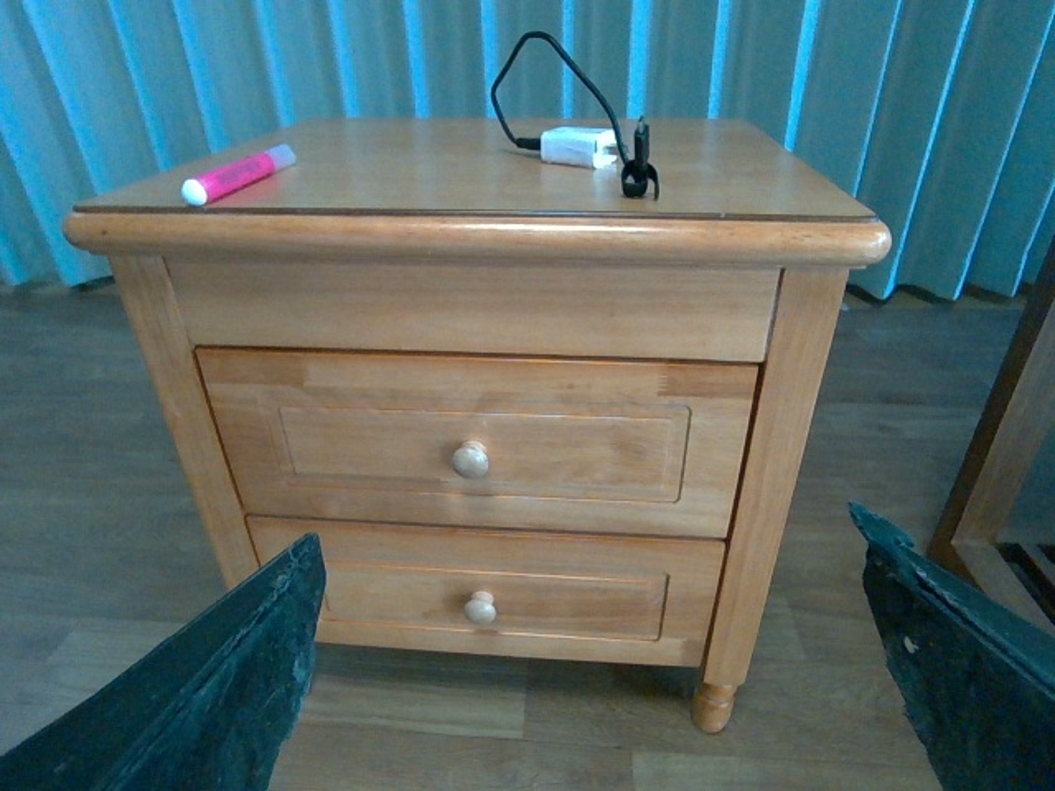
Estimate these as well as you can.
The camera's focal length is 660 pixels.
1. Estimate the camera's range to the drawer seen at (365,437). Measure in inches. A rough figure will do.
18 in
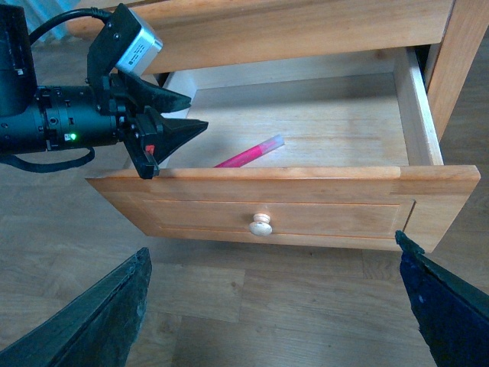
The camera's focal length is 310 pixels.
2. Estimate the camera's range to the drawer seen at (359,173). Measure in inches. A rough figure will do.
10 in
